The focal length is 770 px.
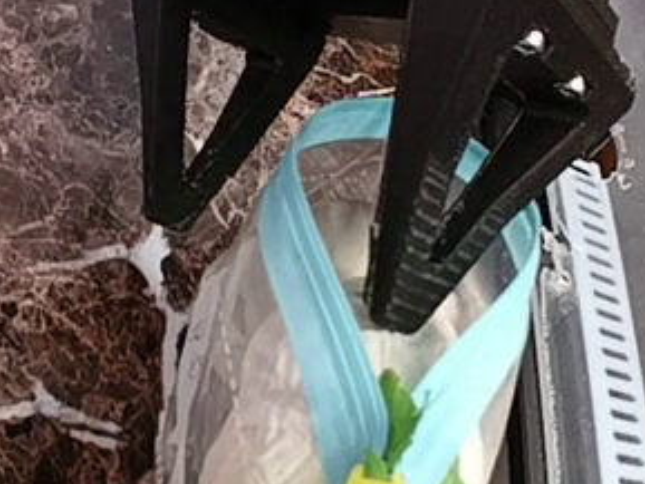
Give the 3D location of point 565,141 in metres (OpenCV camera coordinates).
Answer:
(0.053, -0.022, 0.162)

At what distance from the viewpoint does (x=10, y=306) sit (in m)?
0.23

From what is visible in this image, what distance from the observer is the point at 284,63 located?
8.93 inches

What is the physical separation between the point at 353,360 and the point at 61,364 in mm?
133

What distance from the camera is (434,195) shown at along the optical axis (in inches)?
5.67

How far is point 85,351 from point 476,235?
0.443 ft

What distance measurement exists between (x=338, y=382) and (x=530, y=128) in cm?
7.7

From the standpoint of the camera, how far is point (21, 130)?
10.46 inches

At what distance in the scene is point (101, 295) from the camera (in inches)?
9.73

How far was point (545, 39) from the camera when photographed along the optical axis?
14.0 cm

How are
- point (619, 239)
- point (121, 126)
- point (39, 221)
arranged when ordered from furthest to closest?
point (619, 239) → point (121, 126) → point (39, 221)

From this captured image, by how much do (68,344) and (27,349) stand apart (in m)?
0.01

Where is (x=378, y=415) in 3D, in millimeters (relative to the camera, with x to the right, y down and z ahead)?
(9, 28, 119)

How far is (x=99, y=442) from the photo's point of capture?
0.22 metres

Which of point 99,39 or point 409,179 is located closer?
point 409,179

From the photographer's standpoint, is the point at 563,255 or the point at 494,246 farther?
the point at 563,255

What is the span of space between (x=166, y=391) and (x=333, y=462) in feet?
0.44

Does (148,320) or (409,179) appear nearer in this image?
(409,179)

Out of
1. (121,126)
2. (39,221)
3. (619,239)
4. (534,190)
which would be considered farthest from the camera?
(619,239)

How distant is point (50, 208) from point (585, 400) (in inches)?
9.25

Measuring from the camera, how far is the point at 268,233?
15.4 cm

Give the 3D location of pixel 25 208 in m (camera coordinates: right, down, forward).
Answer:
(-0.102, -0.012, 0.250)

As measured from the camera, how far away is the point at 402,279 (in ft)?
0.49
